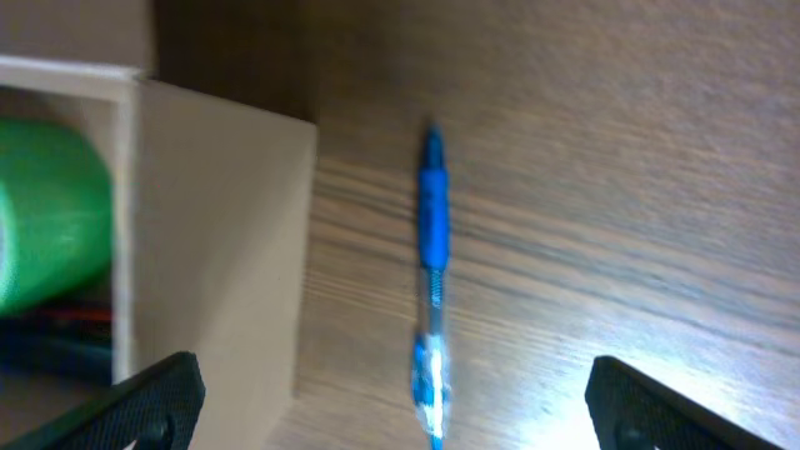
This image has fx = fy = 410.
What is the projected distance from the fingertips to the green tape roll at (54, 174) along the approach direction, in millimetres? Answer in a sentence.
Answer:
Depth-wise, along the approach, the green tape roll at (54, 174) lies in front of the fingers by 85 millimetres.
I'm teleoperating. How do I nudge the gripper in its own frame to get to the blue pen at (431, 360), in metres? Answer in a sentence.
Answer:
In the end effector's own frame, reaching the blue pen at (431, 360) takes a move of 0.016 metres to the right, 0.060 metres down and 0.069 metres forward.
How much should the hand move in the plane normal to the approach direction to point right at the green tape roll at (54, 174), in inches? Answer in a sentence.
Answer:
To center the green tape roll at (54, 174) on the tool axis, the gripper moves 5.5 inches to the left and 0.8 inches up.
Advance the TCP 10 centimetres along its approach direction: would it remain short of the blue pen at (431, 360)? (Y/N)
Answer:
N
